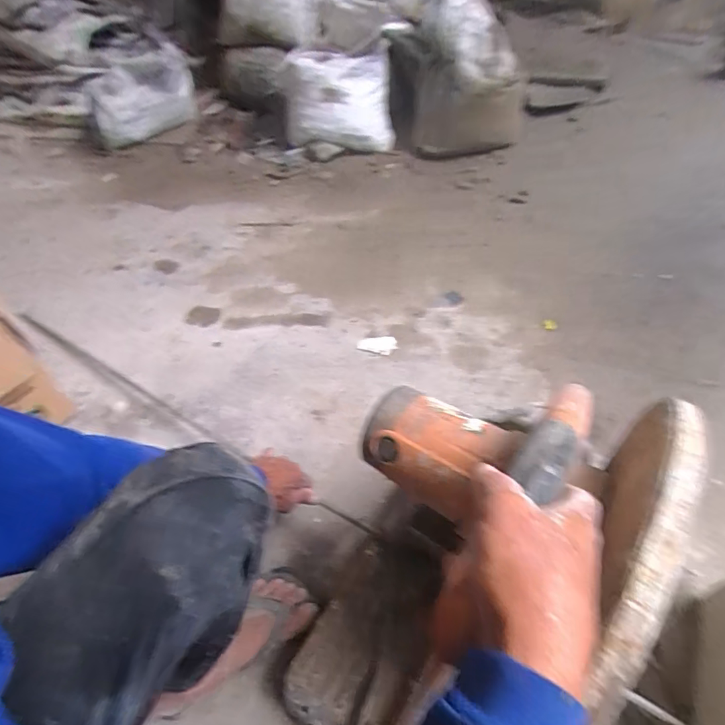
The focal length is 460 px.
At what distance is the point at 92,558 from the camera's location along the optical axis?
0.31 meters

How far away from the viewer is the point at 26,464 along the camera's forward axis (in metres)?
0.35

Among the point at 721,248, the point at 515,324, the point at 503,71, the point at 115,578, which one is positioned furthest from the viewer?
the point at 503,71

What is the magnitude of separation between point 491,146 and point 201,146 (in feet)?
3.55

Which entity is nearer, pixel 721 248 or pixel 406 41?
pixel 721 248

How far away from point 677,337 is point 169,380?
1.14 metres

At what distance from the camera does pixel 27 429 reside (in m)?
0.39

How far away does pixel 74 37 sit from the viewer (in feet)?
6.43

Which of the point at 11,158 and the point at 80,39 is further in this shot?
the point at 80,39

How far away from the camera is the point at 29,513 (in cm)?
37.9

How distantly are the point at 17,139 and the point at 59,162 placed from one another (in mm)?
265

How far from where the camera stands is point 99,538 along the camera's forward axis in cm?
31.6

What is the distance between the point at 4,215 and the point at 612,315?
1.81 metres

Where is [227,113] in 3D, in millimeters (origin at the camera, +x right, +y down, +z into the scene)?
(-587, -1080, 2008)

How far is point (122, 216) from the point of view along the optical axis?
4.724 feet

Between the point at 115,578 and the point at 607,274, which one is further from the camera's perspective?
the point at 607,274

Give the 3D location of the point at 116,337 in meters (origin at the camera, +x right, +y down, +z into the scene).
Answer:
(-0.594, -0.059, 1.115)

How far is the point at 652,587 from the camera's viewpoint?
0.929ft

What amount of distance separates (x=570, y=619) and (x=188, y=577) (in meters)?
0.24

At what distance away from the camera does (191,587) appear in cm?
31.3

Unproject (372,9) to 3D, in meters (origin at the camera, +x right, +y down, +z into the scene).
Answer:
(0.032, -1.170, 1.531)

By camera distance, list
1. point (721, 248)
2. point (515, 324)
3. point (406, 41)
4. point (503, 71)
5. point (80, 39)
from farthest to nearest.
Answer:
1. point (80, 39)
2. point (406, 41)
3. point (503, 71)
4. point (721, 248)
5. point (515, 324)

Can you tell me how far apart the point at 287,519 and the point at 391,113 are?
1555mm
